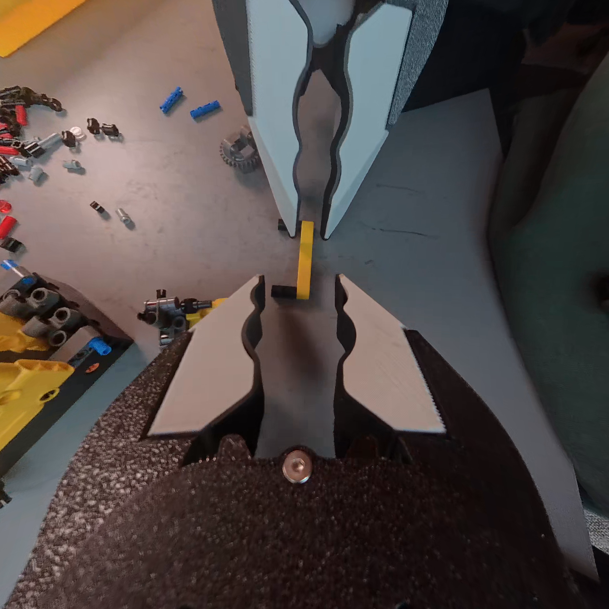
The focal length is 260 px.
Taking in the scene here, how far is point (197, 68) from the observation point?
21.3 centimetres

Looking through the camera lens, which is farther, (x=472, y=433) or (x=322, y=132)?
(x=322, y=132)

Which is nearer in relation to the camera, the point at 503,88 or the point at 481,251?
the point at 481,251

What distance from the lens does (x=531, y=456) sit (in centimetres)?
14.9

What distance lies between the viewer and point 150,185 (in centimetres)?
18.2

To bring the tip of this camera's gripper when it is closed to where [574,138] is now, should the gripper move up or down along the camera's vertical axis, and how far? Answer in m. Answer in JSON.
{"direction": "up", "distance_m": 0.080}

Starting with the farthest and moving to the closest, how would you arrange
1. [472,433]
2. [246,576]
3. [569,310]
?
1. [569,310]
2. [472,433]
3. [246,576]

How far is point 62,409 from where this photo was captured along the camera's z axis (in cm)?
13.7

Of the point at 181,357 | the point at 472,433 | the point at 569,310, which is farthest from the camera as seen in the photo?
the point at 569,310

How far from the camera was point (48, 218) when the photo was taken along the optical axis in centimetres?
17.1

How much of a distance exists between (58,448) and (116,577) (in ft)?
0.482

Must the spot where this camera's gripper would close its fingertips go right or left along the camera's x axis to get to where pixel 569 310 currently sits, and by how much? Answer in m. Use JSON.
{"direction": "right", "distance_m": 0.149}

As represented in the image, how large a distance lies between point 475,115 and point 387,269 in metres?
0.167

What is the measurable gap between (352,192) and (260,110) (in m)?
0.061

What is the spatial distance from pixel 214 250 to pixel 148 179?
75mm

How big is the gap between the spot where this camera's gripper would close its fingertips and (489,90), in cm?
24.9

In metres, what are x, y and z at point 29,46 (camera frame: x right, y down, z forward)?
(-0.224, -0.211, 0.208)

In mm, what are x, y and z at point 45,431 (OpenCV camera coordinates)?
(-139, 68, 137)

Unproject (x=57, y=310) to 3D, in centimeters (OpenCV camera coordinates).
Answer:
(-12.0, 0.3, 12.4)

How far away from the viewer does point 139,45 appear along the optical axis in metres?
0.216

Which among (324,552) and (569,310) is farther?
(569,310)

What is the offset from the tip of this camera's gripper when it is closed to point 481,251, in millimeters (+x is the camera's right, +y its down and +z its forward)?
(128, -24, 31)

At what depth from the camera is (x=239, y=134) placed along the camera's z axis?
0.185m

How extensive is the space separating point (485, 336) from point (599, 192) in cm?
9.4

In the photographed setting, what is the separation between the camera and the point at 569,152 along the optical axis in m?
0.146

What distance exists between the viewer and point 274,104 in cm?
11.7

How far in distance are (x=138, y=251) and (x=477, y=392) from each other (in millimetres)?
235
